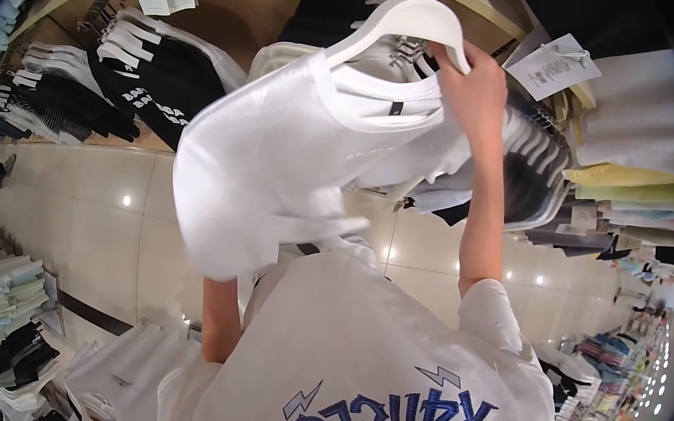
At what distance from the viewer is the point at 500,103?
22.5 centimetres

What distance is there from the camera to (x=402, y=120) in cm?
26.3

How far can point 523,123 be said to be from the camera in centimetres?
54.1

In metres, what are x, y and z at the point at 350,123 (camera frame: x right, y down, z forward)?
(0.014, -0.086, 0.241)

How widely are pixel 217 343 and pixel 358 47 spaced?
427 mm

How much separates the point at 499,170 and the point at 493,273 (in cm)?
15.8

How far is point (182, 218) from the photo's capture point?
0.243m

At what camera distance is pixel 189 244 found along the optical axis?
26.8 cm

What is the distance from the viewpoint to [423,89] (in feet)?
0.823

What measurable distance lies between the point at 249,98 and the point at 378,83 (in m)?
0.126

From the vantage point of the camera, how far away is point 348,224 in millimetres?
651

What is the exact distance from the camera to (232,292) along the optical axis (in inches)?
14.38

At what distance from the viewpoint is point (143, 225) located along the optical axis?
1.303 metres

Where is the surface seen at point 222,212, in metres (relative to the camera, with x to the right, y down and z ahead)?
(-0.130, 0.000, 0.272)

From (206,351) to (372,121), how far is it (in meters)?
0.417

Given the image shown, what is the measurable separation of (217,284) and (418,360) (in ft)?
0.954

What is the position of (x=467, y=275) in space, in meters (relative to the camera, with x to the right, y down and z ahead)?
(0.209, 0.098, 0.361)
